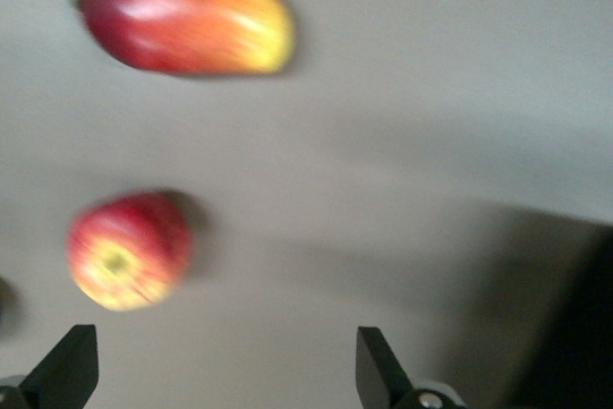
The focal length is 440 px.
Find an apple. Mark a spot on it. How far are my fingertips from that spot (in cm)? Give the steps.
Where the fingertips would meet: at (226, 349), depth ≈ 16.4 cm
Apple: at (128, 250), depth ≈ 25.0 cm
Ahead = object depth − fingertip depth = 25.0 − 16.4 = 8.6 cm
Right of the fingertips ≈ -6.1 cm
Down from the fingertips ≈ -2.4 cm
Distance = √(ahead² + right² + down²) = √(8.6² + (-6.1)² + (-2.4)²) = 10.8 cm
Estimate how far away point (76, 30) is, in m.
0.287
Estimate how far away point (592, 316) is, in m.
0.286
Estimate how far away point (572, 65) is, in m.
0.255
